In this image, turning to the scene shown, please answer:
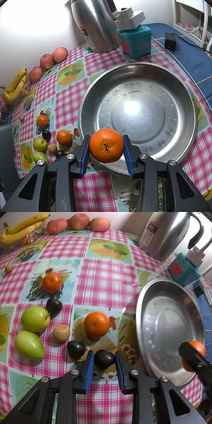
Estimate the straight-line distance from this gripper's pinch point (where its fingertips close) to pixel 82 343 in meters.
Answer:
0.031

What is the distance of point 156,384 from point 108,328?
0.095 metres

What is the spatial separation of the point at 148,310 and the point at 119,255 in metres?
0.163

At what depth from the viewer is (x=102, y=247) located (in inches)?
8.85

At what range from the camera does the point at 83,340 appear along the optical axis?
148 millimetres

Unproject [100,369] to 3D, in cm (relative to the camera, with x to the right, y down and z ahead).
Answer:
(-0.6, 6.5, 11.3)

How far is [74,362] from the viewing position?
134mm

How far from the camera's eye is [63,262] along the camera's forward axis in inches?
7.41

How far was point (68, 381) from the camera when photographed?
0.188 feet

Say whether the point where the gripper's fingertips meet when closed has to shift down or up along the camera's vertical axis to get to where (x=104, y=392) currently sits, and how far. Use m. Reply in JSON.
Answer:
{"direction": "down", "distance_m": 0.070}

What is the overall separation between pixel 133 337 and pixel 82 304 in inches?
4.10

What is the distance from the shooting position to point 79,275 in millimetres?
183

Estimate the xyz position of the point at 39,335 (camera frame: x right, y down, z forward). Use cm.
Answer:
(-10.8, 2.6, 13.5)

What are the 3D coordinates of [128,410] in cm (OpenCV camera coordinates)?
(4.0, 15.5, 11.2)

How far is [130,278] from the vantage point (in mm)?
205

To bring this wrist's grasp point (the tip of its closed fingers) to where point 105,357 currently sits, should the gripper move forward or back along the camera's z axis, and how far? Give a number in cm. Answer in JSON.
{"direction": "back", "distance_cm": 2.0}

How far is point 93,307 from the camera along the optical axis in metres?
0.167

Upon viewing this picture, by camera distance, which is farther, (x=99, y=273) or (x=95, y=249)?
(x=95, y=249)

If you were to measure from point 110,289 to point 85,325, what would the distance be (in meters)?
0.091

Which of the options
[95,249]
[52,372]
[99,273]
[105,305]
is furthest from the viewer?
[95,249]

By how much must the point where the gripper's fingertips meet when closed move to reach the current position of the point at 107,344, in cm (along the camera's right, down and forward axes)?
(0.7, -0.5, 2.6)

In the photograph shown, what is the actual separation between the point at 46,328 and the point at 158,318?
210 millimetres

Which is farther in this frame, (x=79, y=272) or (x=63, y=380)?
(x=79, y=272)

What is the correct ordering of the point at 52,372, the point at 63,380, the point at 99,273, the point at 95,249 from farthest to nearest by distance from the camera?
the point at 95,249 → the point at 99,273 → the point at 52,372 → the point at 63,380

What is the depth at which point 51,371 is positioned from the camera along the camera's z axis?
0.399ft

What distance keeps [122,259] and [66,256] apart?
0.458ft

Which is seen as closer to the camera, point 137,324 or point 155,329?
point 137,324
